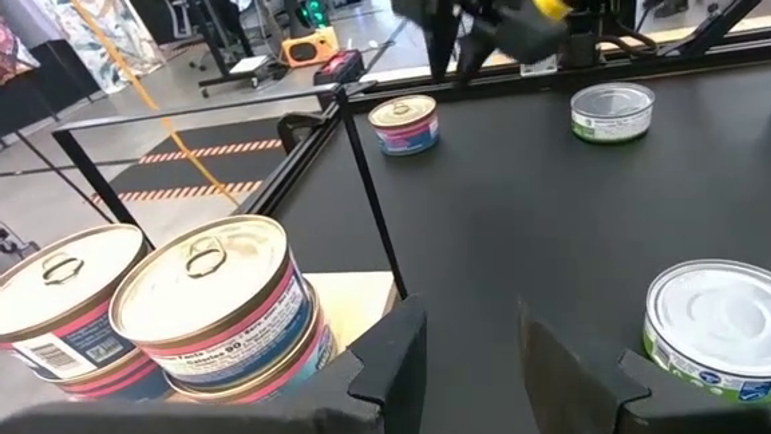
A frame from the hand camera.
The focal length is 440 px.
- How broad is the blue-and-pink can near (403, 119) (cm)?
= 7.8
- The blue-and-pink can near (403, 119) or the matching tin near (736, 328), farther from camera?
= blue-and-pink can
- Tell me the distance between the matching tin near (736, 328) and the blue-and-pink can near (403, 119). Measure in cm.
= 40.6
